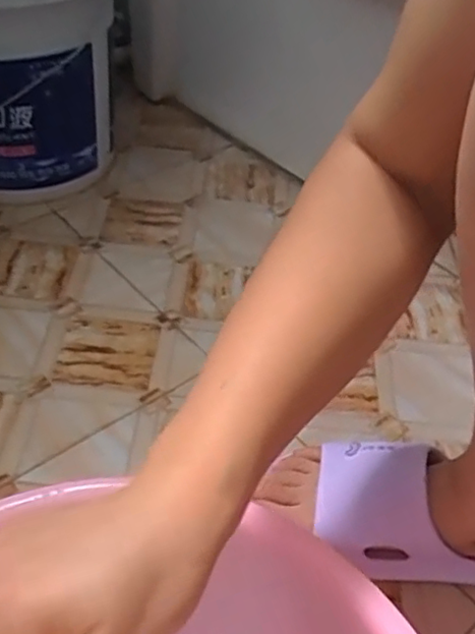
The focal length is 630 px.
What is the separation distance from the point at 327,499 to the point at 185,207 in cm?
42.7

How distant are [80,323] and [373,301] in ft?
1.232

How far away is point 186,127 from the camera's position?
0.898 metres

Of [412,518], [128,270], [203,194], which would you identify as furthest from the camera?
[203,194]

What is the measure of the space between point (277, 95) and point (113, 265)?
0.585 meters

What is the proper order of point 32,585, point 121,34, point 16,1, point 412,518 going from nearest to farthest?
1. point 32,585
2. point 412,518
3. point 16,1
4. point 121,34

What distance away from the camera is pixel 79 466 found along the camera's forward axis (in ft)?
1.671

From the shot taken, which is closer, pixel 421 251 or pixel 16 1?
pixel 421 251

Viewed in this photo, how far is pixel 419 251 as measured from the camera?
33.8 centimetres

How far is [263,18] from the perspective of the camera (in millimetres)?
1007

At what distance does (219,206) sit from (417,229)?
1.561 ft

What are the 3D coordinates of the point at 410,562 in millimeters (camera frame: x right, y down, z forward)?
(122, 174, 443)

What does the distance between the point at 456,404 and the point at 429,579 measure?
177 mm

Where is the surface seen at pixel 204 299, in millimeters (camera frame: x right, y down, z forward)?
(-35, -16, 657)

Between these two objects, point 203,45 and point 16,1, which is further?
point 203,45

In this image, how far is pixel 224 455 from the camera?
25.3 centimetres

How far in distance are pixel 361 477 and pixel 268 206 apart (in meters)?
0.434

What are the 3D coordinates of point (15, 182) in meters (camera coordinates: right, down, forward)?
(-0.251, -0.149, 0.717)

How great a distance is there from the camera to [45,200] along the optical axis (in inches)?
29.20

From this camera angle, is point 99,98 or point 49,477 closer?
point 49,477

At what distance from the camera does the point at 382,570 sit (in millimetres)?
444

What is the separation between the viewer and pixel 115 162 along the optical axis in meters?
0.800

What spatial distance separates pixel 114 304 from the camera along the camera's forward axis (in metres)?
0.645
